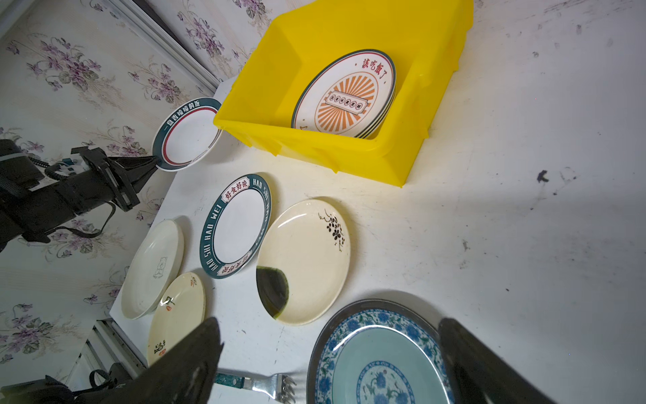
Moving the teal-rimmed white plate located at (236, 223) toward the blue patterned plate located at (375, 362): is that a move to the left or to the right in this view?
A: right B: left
A
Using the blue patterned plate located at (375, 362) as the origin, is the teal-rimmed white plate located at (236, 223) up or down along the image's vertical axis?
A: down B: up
B
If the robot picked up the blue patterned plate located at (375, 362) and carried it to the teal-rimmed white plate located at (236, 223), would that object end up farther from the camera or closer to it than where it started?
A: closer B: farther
B
